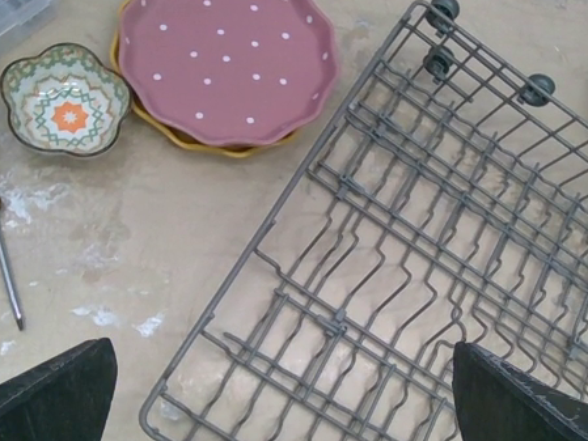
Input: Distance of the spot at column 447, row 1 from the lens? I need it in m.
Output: 0.543m
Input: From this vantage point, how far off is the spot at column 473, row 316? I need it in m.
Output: 0.549m
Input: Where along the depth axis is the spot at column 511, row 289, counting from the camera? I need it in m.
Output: 0.569m
